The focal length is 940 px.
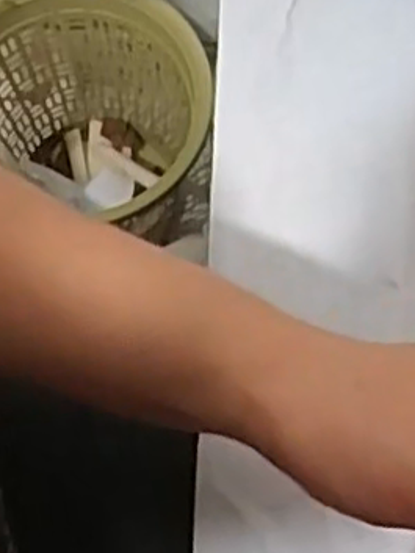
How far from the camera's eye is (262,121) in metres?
0.412

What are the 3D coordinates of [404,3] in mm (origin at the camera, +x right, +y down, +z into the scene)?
(85, -117, 403)

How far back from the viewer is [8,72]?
101.4 cm

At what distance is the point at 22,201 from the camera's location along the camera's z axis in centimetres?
30.9

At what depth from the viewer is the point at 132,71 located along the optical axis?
3.520 ft

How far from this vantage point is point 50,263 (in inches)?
11.42

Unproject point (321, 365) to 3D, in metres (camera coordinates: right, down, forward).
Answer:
(0.031, 0.024, 0.255)

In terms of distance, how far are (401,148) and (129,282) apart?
154 mm

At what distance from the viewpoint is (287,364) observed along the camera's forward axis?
258mm

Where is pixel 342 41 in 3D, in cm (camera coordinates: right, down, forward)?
(5.9, -10.2, 40.8)

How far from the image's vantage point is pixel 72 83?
3.575ft

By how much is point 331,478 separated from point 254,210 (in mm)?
190

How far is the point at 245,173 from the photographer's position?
41.1 centimetres

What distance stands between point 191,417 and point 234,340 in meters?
0.032

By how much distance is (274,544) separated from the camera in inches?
14.50

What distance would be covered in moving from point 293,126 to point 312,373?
17.7cm
